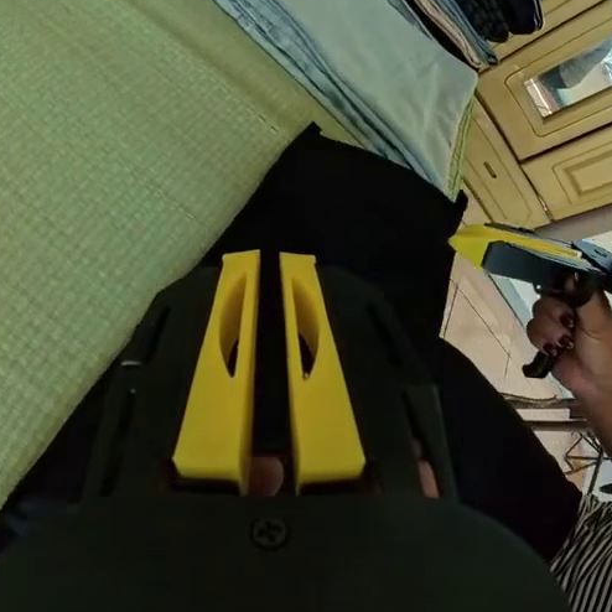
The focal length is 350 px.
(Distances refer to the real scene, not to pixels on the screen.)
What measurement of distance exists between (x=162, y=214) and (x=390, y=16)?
0.598 metres

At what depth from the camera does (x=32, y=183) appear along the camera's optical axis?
0.231 meters

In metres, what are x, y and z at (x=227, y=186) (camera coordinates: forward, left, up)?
(0.337, 0.080, 0.123)

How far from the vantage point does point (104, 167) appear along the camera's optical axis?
26.9 centimetres

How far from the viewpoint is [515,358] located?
227.3 centimetres

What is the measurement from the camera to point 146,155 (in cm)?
29.2

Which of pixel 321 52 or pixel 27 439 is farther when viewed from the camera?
pixel 321 52

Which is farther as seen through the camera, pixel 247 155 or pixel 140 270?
pixel 247 155

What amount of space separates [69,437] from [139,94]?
1.097 feet

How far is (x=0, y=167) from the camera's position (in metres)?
0.213

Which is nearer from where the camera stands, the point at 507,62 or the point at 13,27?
the point at 13,27

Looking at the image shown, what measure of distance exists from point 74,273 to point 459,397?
1.501ft

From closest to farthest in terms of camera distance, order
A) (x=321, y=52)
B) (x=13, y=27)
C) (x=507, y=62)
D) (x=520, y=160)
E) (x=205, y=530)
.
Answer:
(x=205, y=530) → (x=13, y=27) → (x=321, y=52) → (x=507, y=62) → (x=520, y=160)

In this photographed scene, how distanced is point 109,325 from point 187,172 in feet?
0.544

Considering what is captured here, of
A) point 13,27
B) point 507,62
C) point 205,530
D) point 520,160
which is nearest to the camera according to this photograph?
point 205,530

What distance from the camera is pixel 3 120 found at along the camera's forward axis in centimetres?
21.1

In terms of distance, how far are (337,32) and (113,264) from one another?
1.423 feet

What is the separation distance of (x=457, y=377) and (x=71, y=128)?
53.8 centimetres

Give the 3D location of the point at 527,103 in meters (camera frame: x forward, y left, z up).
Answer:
(1.180, -0.985, 0.835)

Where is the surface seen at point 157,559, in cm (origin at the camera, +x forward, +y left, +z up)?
(4.5, 2.3, -4.2)

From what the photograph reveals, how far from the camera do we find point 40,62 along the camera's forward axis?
228mm

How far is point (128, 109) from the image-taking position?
0.283 metres

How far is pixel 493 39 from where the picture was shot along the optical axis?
61.8 centimetres
